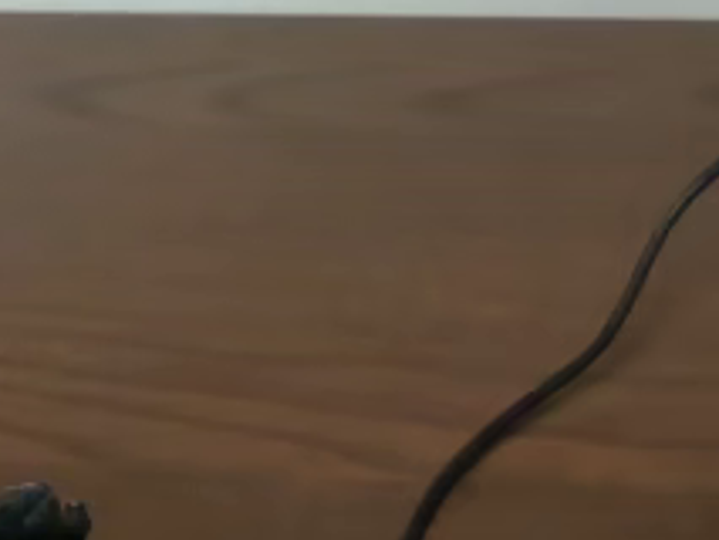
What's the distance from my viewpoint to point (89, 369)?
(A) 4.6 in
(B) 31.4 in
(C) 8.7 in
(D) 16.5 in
(D)
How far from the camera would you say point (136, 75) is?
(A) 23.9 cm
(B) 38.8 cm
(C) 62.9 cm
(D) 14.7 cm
(C)
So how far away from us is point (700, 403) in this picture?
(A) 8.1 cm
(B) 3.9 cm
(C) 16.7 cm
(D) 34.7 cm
(D)
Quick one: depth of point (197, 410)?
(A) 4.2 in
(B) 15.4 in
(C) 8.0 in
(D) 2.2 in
(B)
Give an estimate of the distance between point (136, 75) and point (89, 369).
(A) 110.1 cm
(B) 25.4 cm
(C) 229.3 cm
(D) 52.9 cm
(B)
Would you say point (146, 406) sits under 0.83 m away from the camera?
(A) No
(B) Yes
(B)
